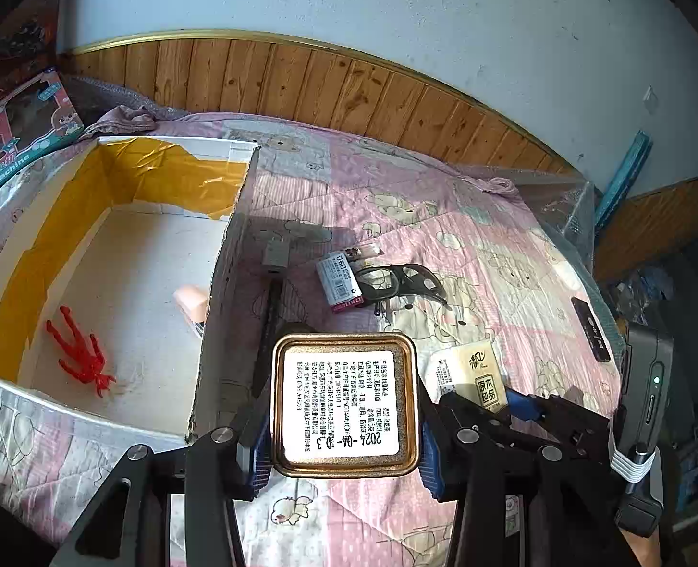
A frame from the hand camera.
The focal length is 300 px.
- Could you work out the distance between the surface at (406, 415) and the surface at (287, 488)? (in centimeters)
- About 18.3 centimeters apart.
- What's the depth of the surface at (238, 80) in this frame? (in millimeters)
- 527 millimeters or so.
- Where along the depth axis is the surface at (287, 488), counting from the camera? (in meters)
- It's about 0.197 meters away.
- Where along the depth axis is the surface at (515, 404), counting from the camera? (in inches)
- 7.6 inches, roughly.
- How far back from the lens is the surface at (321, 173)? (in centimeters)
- Roughly 53.0 centimeters.
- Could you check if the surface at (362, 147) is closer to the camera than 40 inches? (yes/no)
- Yes.
